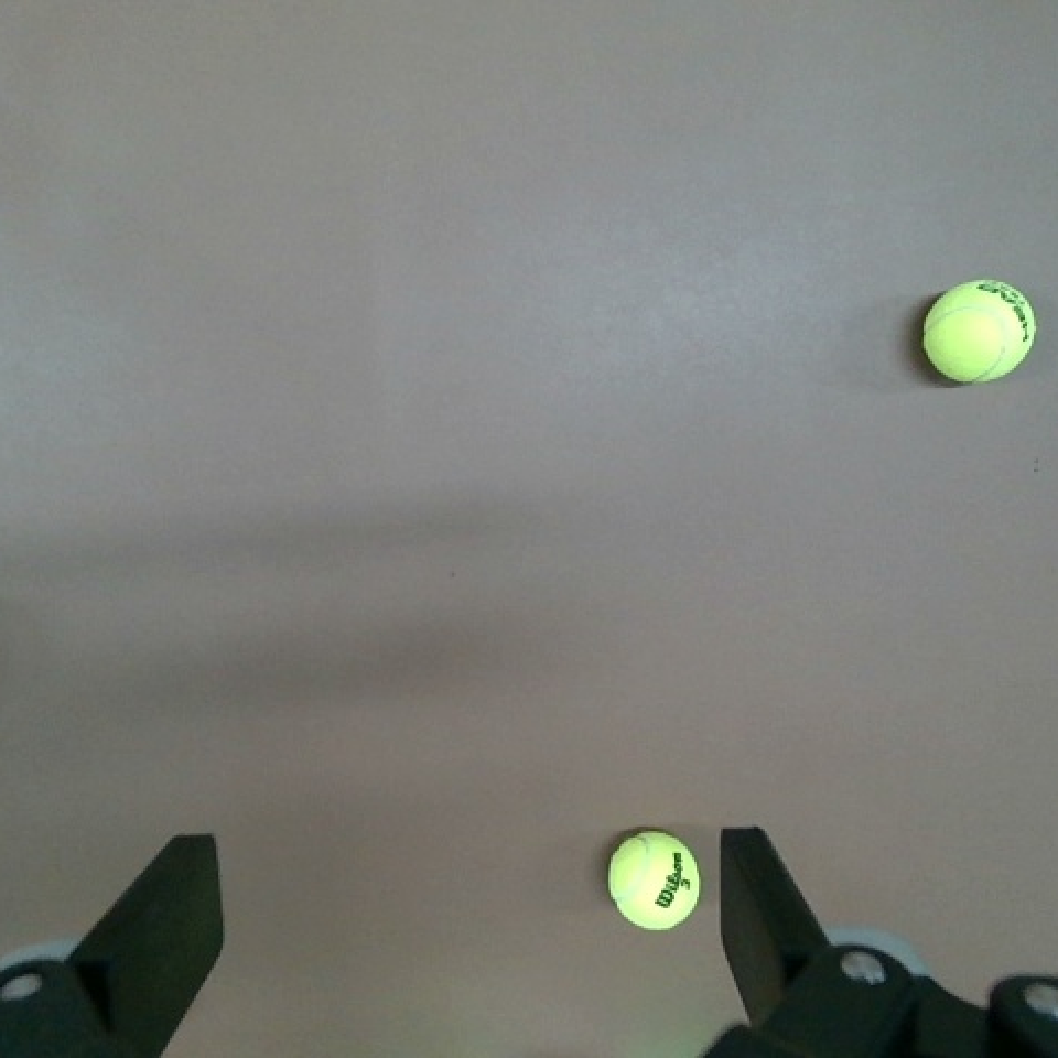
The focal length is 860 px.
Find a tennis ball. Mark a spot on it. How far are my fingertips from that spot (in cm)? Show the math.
Where the fingertips would meet: at (471, 843), depth ≈ 16.4 cm
Tennis ball: at (979, 329), depth ≈ 54.0 cm
Forward = object depth - fingertip depth = 54.0 - 16.4 = 37.6 cm
Right of the fingertips ≈ 29.9 cm
Down from the fingertips ≈ -18.9 cm
Distance = √(forward² + right² + down²) = √(37.6² + 29.9² + (-18.9)²) = 51.6 cm
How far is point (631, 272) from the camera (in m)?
0.593
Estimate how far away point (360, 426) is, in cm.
61.8
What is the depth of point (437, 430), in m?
0.617
